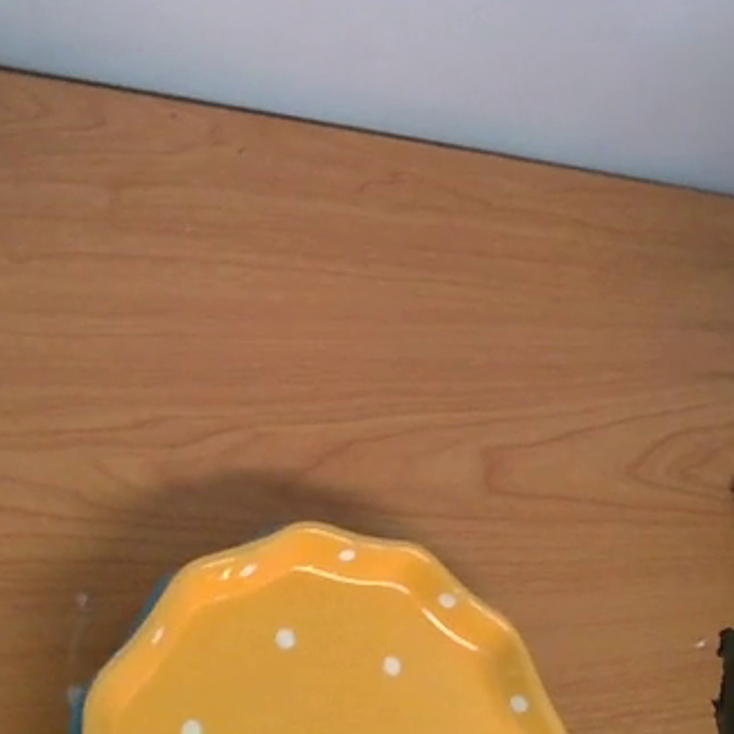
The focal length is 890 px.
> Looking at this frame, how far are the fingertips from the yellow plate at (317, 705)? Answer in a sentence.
From the end effector fingertips to the yellow plate at (317, 705) it is 24.7 centimetres.
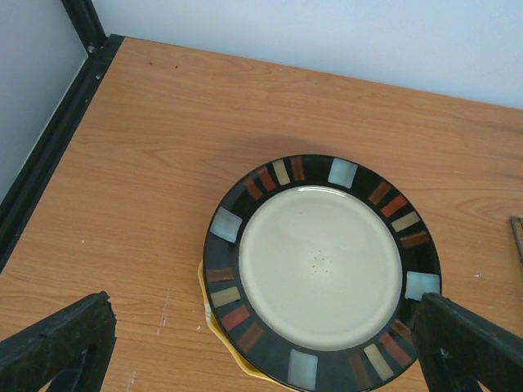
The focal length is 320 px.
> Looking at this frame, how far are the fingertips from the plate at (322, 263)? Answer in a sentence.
From the end effector fingertips to the plate at (322, 263) it is 22.7 centimetres.
